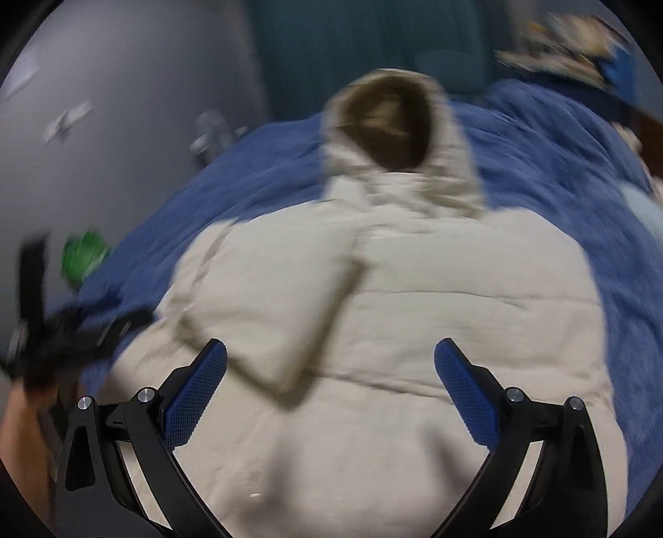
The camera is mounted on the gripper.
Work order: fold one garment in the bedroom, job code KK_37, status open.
1. Camera-to-spot at pixel (506, 329) range?
19.5 centimeters
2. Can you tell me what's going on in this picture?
A cream hooded puffer jacket lies partly folded on a bed with a blue blanket, with black gripper jaws with blue pads in front of it and another black device at the left edge.
3. So how far away from us is the spot at pixel (287, 54) in this picture?
162.8 centimeters
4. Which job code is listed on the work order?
The job code listed is KK_37.
5. I want to know how far the jacket near (456, 331) is from the camera.
19.8 centimeters
6. Tell me if the spot at pixel (242, 189) is beyond 30 centimeters from the camera. (Y/N)
Y
